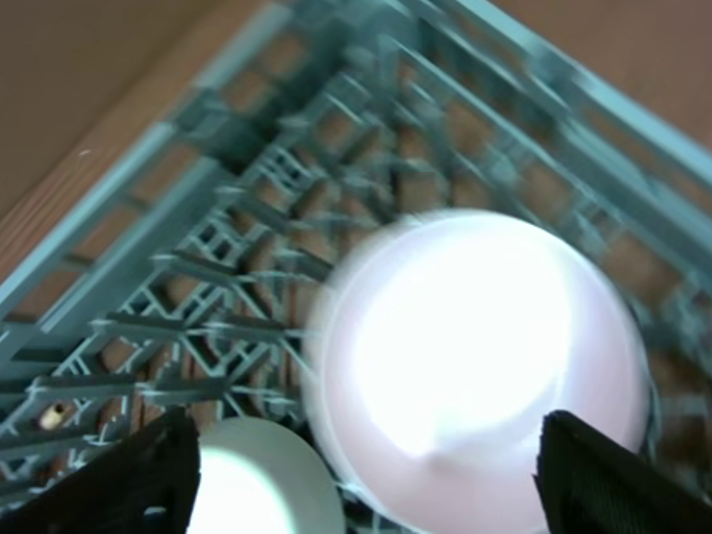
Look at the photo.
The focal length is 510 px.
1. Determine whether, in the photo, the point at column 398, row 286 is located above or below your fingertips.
above
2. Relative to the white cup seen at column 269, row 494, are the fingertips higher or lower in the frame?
higher
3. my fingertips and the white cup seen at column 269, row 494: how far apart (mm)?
171 mm
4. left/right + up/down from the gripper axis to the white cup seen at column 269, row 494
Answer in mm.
left by 47 mm; down by 133 mm
